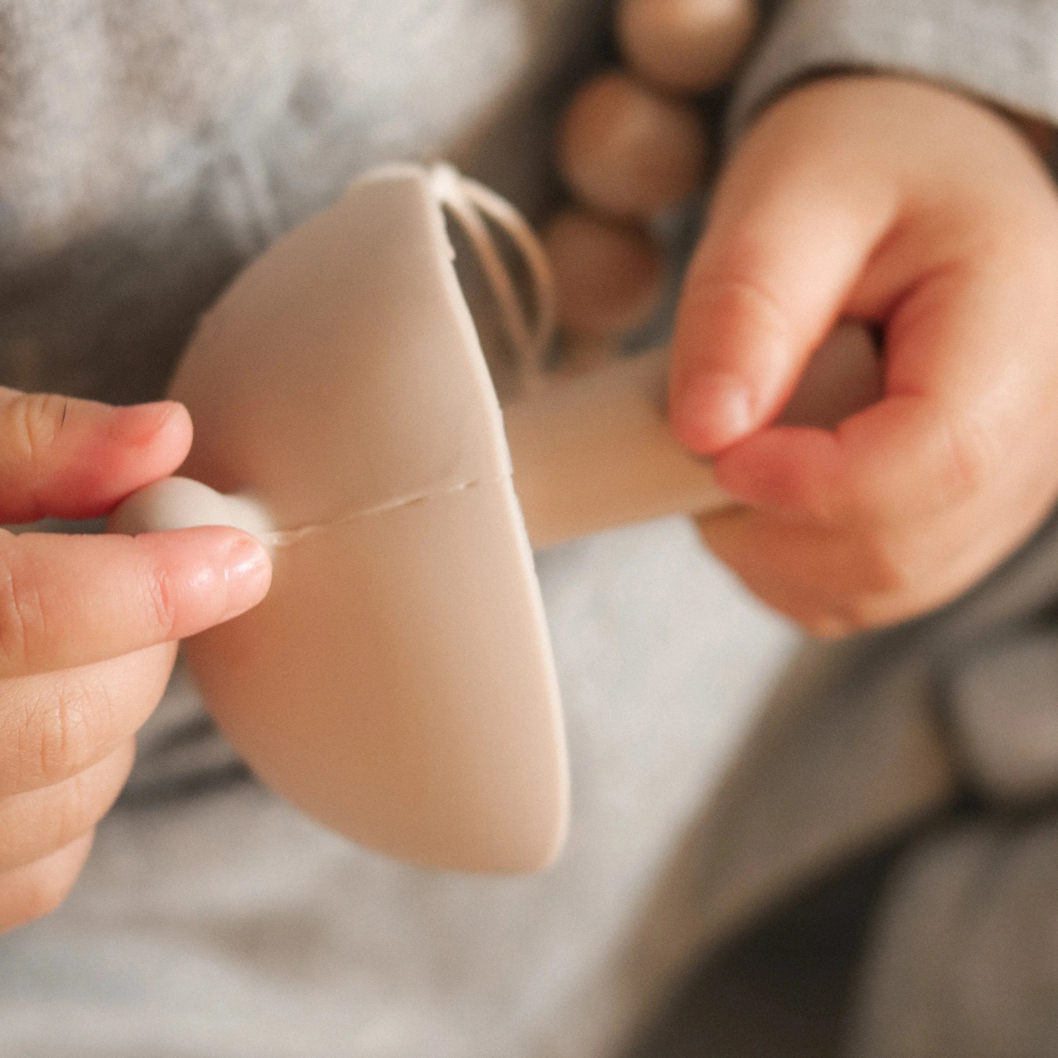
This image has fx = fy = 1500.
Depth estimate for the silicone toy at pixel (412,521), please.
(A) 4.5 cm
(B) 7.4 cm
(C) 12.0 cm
(C)
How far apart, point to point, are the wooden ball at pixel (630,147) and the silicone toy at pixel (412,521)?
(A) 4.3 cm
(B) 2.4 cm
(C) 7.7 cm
(C)
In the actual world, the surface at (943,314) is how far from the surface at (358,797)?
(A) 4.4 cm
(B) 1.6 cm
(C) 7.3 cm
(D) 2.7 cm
(C)
